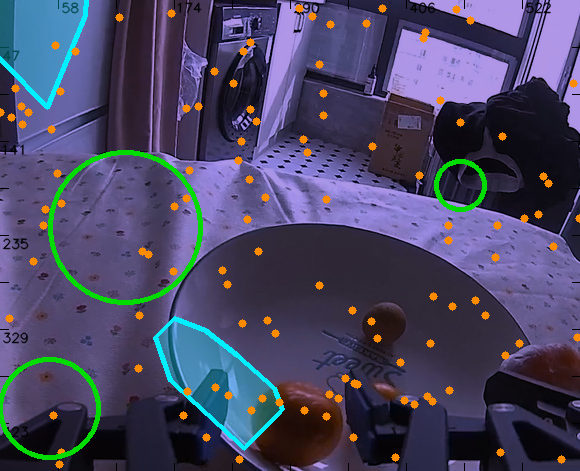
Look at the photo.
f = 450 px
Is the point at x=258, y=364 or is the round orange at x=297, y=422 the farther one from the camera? the point at x=258, y=364
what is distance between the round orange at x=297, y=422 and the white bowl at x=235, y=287 roughly 10.5 centimeters
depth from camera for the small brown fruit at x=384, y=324 roughly 25.1 centimeters
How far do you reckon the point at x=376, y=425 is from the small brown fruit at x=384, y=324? roughly 15.9 centimeters
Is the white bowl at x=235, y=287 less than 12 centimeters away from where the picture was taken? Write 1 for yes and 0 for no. 0
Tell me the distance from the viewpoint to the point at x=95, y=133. roughly 103.0 centimeters
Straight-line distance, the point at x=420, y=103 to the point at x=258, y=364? roughly 240.6 centimeters
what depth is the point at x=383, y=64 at roughly 255.5 centimeters
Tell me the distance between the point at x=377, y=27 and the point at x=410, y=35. roughly 20.9 centimeters
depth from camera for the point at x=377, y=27 roughly 248.0 centimeters
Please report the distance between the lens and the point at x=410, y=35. roughly 245.5 centimeters
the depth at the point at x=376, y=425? roughly 9.6 centimeters
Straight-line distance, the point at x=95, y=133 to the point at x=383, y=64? roughly 201.9 centimeters
